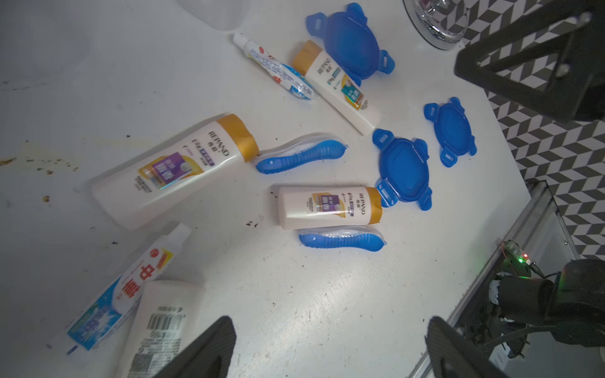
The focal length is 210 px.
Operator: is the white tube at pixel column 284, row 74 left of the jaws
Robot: yes
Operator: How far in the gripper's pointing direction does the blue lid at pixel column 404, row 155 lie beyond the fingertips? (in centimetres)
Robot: 23.8 cm or so.
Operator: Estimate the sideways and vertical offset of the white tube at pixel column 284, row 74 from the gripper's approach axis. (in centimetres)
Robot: Move the gripper 3.8 cm to the left and 10.0 cm up.
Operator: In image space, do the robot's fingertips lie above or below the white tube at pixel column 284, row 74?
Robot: In the frame, the robot's fingertips are below the white tube at pixel column 284, row 74.
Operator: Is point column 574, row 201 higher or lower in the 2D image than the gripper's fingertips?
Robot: In the 2D image, point column 574, row 201 appears higher than the gripper's fingertips.
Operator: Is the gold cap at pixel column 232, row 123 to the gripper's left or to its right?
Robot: Hmm, left.
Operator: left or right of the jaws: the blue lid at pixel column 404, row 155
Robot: That's right.
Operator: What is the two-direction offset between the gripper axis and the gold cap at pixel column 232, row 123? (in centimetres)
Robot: Aligning the claw with the gold cap at pixel column 232, row 123 in the gripper's own frame takes 8.0 cm to the left and 6.0 cm up.
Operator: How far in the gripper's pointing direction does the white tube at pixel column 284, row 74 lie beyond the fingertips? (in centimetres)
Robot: Looks like 20.7 cm.
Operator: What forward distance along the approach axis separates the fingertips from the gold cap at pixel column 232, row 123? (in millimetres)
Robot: 141 mm ahead.
